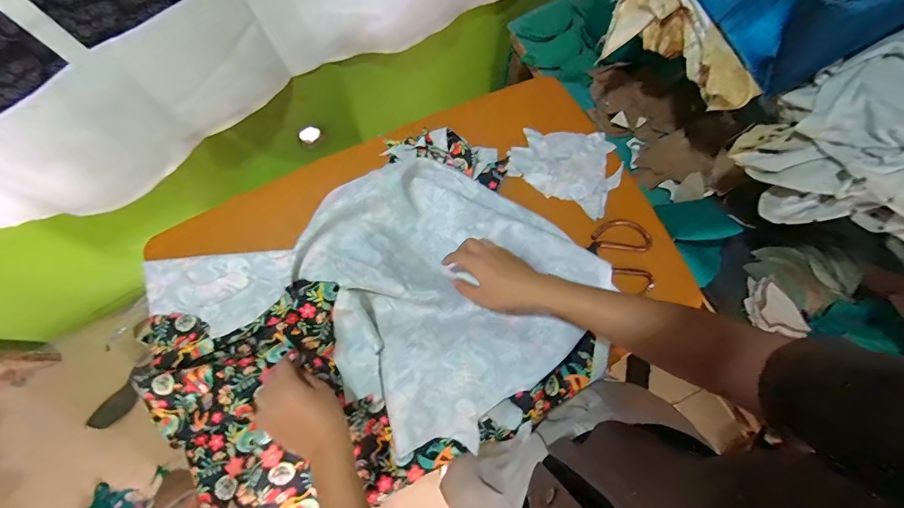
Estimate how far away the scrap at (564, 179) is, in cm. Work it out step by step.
Endpoints: (522, 131), (621, 179)
Physical span ~ 18.3 cm
Span in pixels = sqrt((621 - 522)**2 + (179 - 131)**2) = 110 px
Focal length ~ 380 px
Depth = focal length * physical span / span in pixels = 380 * 18.3 / 110 = 63.2 cm
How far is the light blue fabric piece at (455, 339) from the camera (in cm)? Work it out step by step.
Endpoints: (594, 255), (397, 460)
Physical span ~ 39.2 cm
Span in pixels = sqrt((594 - 397)**2 + (460 - 255)**2) = 284 px
Depth = focal length * physical span / span in pixels = 380 * 39.2 / 284 = 52.5 cm
